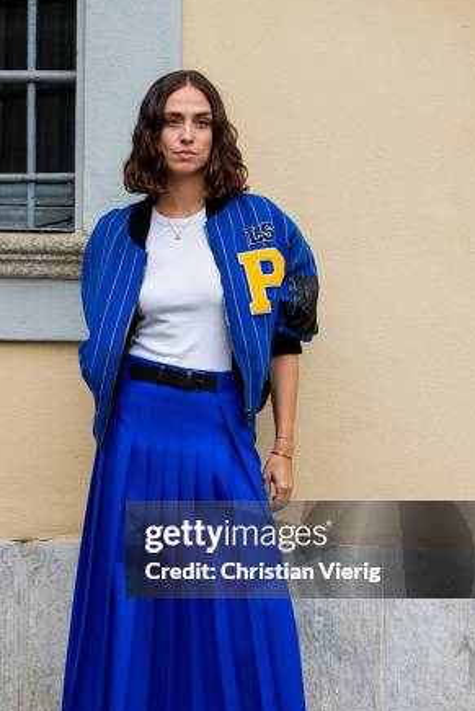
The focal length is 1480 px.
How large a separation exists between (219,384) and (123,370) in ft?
0.89

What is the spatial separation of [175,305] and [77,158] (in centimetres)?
90

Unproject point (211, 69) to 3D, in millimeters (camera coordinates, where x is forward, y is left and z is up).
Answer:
(4634, 82, 892)

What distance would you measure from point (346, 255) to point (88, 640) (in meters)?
1.44

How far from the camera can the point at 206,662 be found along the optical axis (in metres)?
3.98

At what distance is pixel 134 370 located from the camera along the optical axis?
4088 mm

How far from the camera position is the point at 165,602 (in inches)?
158

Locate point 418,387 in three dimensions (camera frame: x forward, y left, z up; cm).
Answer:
(464, -57, -10)

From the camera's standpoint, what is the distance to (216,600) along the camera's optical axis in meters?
3.98

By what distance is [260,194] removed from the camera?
4634 millimetres

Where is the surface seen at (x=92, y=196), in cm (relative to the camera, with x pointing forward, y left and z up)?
(466, 46, 50)

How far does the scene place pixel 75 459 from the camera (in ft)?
15.4

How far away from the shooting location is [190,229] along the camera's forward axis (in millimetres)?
4126

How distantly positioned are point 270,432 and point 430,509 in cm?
55

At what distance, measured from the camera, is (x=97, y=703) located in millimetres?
4041

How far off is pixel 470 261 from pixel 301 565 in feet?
3.54

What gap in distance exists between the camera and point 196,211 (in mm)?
4167

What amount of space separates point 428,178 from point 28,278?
4.22ft
